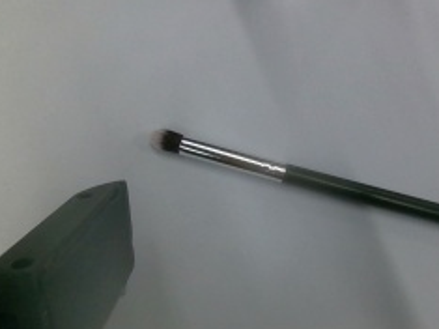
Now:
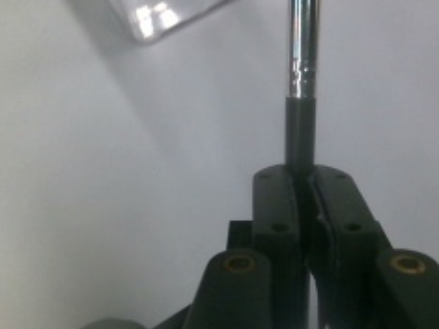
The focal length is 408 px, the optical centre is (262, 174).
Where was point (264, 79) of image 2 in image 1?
[396, 49]
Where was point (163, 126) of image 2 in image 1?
[286, 79]
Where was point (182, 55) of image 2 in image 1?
[315, 7]
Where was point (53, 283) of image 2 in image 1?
[157, 215]
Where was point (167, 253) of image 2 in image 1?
[272, 207]
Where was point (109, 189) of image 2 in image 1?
[223, 133]
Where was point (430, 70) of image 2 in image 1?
out of view
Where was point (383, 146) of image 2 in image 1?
out of view
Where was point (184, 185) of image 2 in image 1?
[298, 144]
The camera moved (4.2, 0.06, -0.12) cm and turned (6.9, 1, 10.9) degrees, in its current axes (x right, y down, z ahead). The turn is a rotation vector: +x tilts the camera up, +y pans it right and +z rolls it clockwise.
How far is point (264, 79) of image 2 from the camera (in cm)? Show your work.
Same point in image 1: (396, 49)
Lens distortion: small
Corrected for the turn = (396, 49) rotated by (-6.9, -1, -10.9) degrees = (364, 80)
Parallax in x = 364 − 264 = 100 px
Pixels from centre = 364 − 262 = 102 px
Depth = (focal length × move right − pixels from centre × move ahead) / parallax = (408 × 4.2 − 102 × (-0.12)) / 100 = (1713.6 − (-12.24)) / 100 = 1725.84 / 100 = 17.3 cm
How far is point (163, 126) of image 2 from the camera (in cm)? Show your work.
Same point in image 1: (286, 79)
Lens distortion: small
Corrected for the turn = (286, 79) rotated by (-6.9, -1, -10.9) degrees = (265, 127)
Parallax in x = 265 − 163 = 102 px
Pixels from centre = 265 − 262 = 3 px
Depth = (focal length × move right − pixels from centre × move ahead) / parallax = (408 × 4.2 − 3 × (-0.12)) / 102 = (1713.6 − (-0.36)) / 102 = 1713.96 / 102 = 16.8 cm
